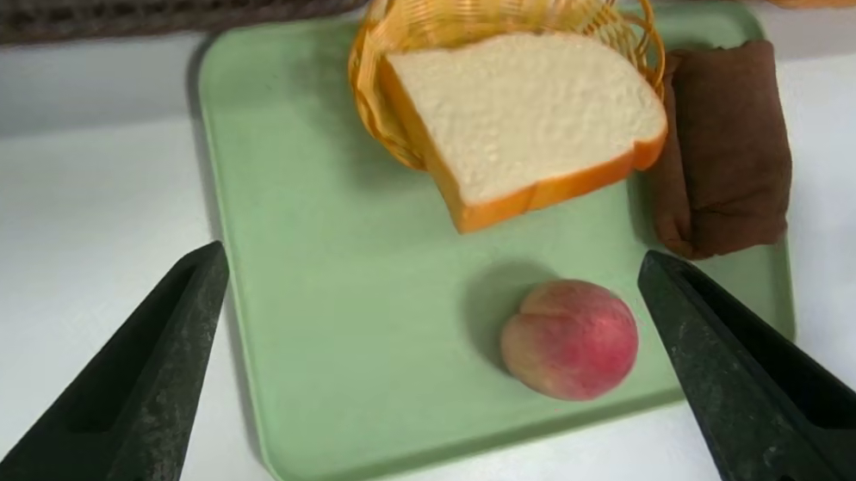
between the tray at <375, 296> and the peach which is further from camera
The tray.
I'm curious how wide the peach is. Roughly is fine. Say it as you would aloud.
Seven centimetres.
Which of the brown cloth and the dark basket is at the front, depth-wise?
The dark basket.
